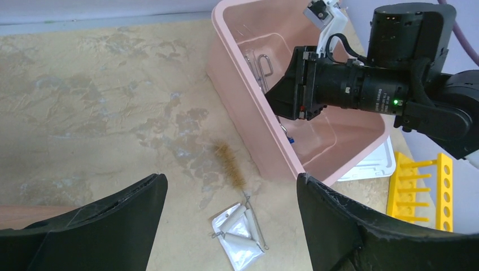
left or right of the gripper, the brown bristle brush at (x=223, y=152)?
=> Hmm, left.
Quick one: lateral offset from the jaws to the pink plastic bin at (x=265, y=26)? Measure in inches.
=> It's 1.9 inches right.
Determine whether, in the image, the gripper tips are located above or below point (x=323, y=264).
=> The gripper tips appear above point (x=323, y=264) in the image.
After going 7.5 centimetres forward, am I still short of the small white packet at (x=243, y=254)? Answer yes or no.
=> No
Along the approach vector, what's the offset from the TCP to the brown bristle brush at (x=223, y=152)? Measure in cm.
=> 19.0 centimetres from the fingertips.
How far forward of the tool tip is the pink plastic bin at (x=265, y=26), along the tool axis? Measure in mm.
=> The pink plastic bin at (x=265, y=26) is 369 millimetres ahead.
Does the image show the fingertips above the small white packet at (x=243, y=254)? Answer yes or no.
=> Yes.
